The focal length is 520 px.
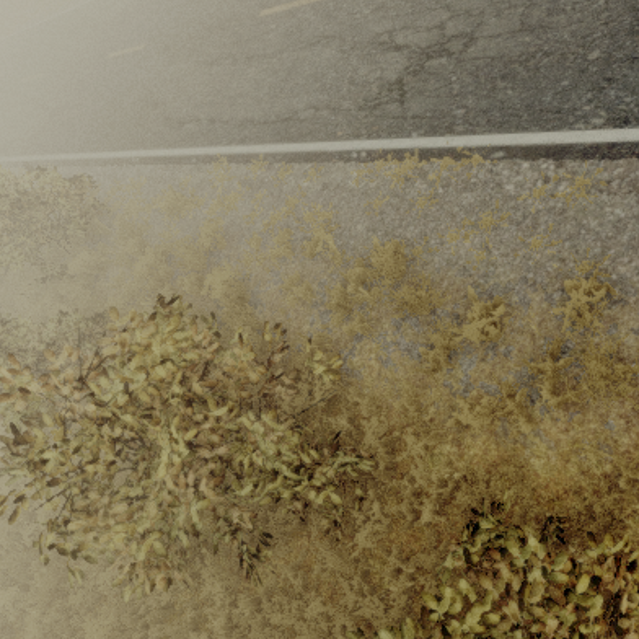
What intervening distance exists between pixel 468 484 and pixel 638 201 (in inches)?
150

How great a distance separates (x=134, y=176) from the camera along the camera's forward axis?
13751 mm

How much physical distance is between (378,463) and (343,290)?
257cm

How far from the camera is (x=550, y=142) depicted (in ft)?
21.5

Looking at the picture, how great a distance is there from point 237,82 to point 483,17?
19.3 ft

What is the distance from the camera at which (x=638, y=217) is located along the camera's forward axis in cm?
562

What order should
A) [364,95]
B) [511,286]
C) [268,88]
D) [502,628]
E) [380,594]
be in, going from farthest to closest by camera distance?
[268,88] → [364,95] → [511,286] → [380,594] → [502,628]

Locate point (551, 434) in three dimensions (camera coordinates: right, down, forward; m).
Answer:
(2.53, 1.25, 5.38)

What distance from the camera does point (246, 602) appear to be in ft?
22.2

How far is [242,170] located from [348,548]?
7.62 m

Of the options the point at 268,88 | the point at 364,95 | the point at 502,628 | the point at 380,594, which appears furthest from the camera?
the point at 268,88

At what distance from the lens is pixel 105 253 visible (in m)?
12.9

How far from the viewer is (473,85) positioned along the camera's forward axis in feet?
25.1

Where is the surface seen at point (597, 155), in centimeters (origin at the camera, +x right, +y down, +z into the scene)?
(345, -202, 615)

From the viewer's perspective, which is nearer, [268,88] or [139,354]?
[139,354]

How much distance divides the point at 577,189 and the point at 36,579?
10.6 m

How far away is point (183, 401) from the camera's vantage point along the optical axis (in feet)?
17.4

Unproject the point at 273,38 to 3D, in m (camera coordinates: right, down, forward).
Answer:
(-0.94, -6.11, 11.73)

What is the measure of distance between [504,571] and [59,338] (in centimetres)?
939

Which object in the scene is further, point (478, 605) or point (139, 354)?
point (139, 354)

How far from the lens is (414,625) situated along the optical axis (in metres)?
3.52

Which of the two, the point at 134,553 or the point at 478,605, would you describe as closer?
the point at 478,605

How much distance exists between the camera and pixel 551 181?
645 cm
